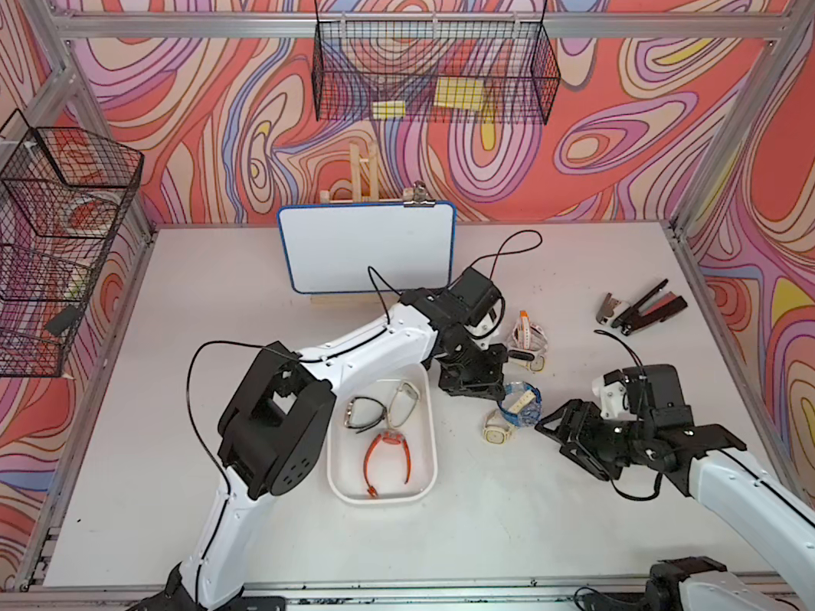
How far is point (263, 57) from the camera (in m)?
0.975
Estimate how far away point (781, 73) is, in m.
0.953
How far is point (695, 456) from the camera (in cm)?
59.5
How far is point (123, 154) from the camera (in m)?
0.866
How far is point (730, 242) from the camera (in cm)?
110.0
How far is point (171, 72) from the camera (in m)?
0.991
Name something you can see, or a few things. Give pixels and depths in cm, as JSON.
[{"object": "yellow sticky note", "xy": [458, 93], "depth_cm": 91.1}, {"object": "white orange strap watch", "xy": [525, 334], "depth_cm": 98.7}, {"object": "black red pliers", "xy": [658, 303], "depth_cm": 107.5}, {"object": "black binder clip", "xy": [418, 200], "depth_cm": 92.1}]
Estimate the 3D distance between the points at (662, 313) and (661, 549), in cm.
41.9
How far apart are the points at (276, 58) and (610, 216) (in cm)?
79.2
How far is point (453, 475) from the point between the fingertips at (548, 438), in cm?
15.9
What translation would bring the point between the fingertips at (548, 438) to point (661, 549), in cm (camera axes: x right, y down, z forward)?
15.1, 14.7, -4.7
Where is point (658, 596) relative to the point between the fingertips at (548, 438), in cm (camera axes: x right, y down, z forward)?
7.5, 13.3, -19.5
